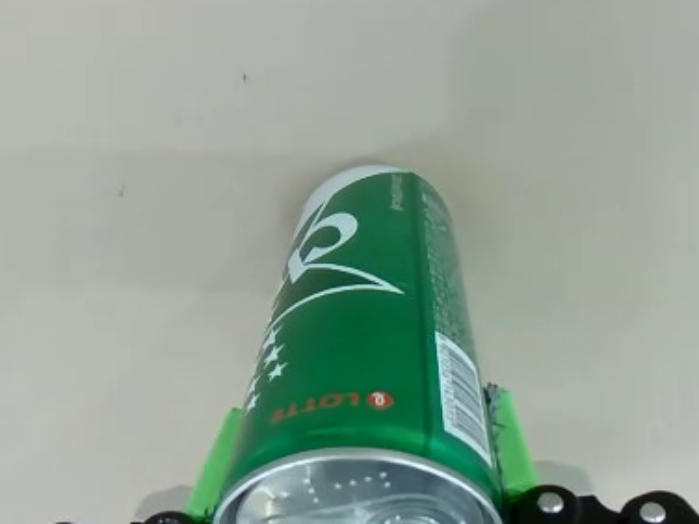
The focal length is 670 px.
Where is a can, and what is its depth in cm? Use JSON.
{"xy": [356, 519], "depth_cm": 10.1}
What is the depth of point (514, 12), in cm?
19.0
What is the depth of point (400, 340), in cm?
12.1
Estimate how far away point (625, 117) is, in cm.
20.4
